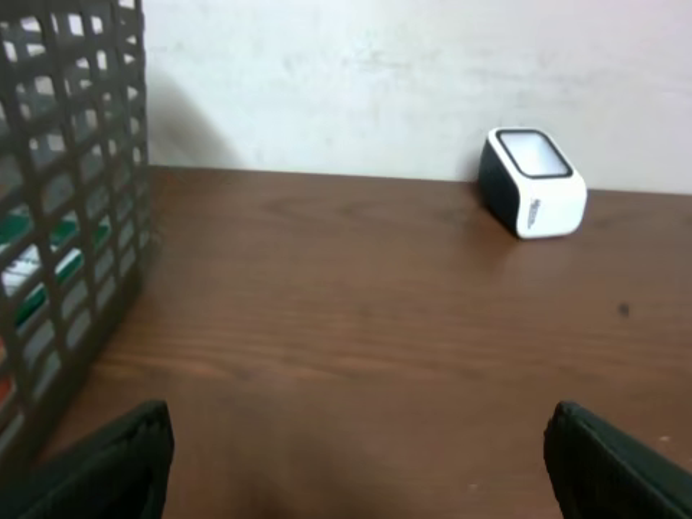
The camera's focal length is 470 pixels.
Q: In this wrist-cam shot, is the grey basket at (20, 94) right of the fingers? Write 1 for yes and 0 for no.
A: 0
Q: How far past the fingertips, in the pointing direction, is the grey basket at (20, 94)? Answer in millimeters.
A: Depth-wise, along the approach, the grey basket at (20, 94) lies in front of the fingers by 140 millimeters.
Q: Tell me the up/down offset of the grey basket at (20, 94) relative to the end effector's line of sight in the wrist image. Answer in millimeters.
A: The up/down move of the end effector in its own frame that lines it up with the grey basket at (20, 94) is 48 millimeters up.
